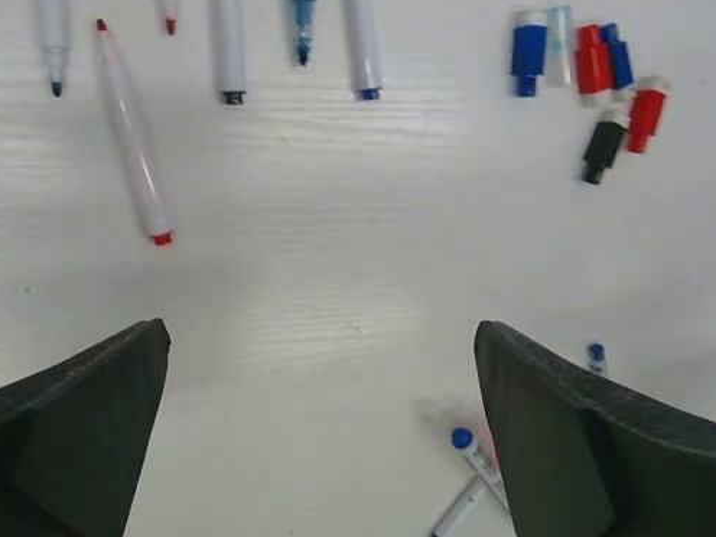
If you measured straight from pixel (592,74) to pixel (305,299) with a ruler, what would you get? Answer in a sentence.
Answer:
My estimate is 18.7 centimeters.
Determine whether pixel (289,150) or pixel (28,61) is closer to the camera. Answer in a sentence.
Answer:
Pixel (28,61) is in front.
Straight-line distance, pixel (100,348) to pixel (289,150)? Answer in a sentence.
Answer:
It's about 14.7 centimeters.
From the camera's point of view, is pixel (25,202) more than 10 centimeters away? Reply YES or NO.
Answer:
YES
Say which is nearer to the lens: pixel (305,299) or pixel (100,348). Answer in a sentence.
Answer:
The closer one is pixel (100,348).
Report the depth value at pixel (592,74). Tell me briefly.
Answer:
Somewhere near 29.2 centimeters.
